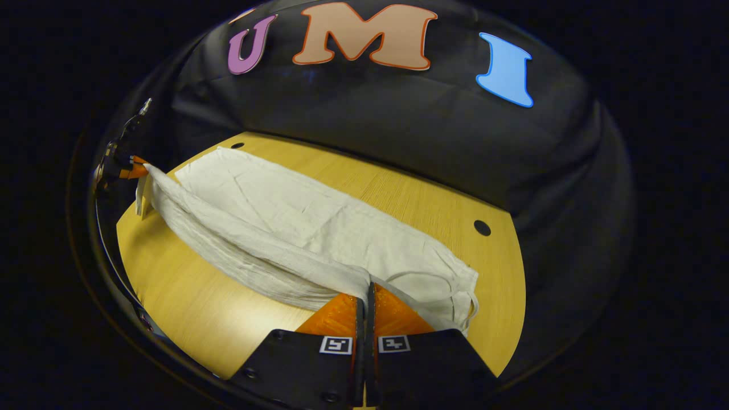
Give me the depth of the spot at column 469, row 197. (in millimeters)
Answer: 478 mm from the camera.
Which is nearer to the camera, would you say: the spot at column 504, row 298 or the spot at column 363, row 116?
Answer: Closer: the spot at column 504, row 298
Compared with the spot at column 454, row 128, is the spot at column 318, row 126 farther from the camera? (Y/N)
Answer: Y.
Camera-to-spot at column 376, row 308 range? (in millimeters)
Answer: Looks like 105 mm.
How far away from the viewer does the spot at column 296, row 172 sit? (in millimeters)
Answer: 414 mm or so.
